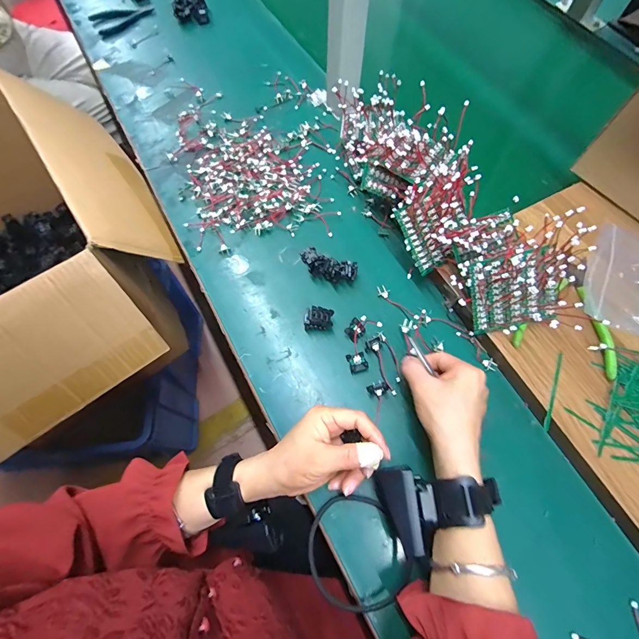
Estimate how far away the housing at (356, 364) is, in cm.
40.8
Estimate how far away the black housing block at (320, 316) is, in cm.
42.2
